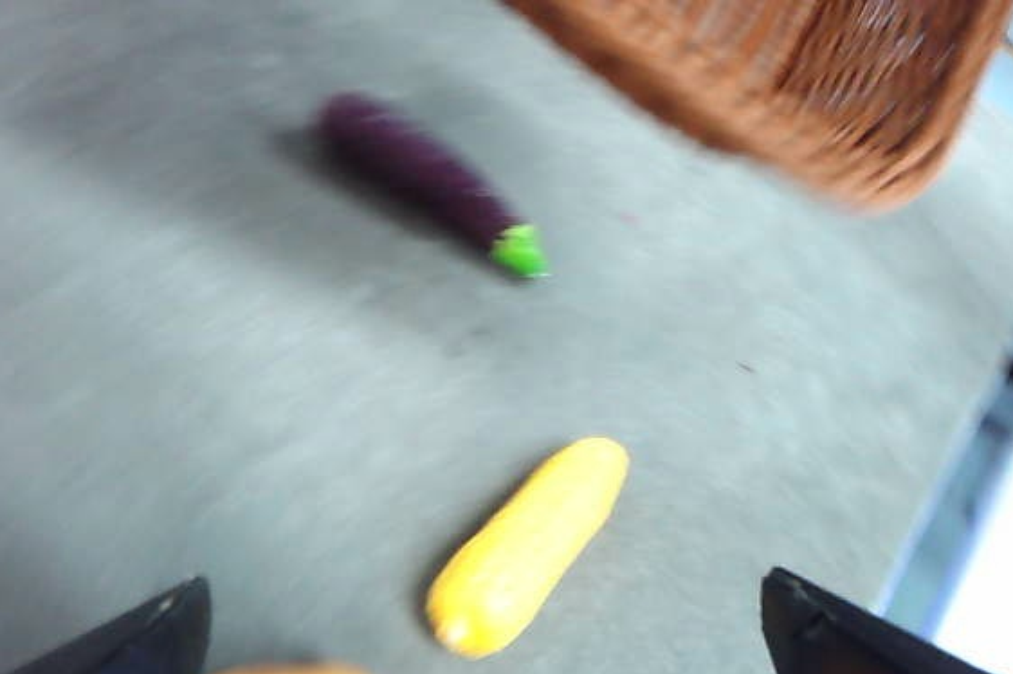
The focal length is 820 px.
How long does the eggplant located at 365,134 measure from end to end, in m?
Approximately 0.160 metres.
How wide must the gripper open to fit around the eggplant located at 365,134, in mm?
Maybe 36 millimetres.
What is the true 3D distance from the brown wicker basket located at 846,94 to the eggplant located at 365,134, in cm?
Around 27.6 centimetres.
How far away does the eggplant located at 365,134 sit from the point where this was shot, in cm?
I'd say 48.9 centimetres.
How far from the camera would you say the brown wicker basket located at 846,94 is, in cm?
Roughly 32.1 centimetres from the viewpoint.
